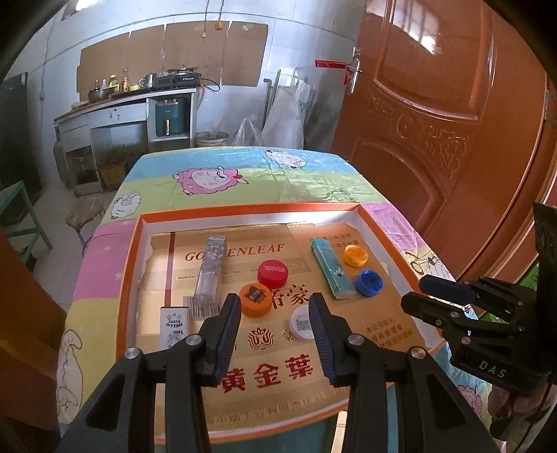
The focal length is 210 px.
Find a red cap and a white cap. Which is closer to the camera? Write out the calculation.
Red cap: pixel (273, 271), depth ~ 20.6 cm
White cap: pixel (300, 326), depth ~ 17.3 cm
Depths: 17.3 < 20.6
Answer: white cap
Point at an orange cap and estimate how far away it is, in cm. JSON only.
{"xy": [256, 298], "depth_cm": 18.0}
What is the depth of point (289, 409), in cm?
12.9
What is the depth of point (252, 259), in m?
0.23
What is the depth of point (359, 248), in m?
0.26
